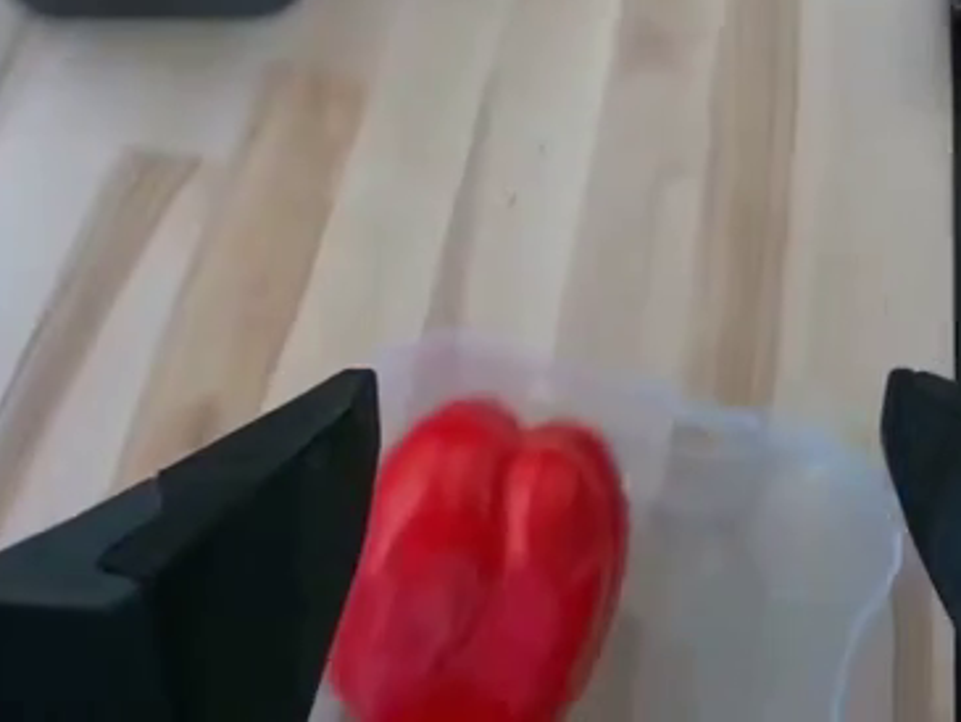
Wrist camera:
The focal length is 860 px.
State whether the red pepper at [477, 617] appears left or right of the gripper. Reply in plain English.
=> Horizontally, the red pepper at [477, 617] is offset from the gripper to the left.
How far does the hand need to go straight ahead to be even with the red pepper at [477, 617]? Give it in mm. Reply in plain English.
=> The remaining forward travel before the fingers are even with the red pepper at [477, 617] is 62 mm.
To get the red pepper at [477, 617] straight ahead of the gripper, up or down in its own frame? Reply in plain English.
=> In gripper coordinates, the vertical direction toward the red pepper at [477, 617] is down.
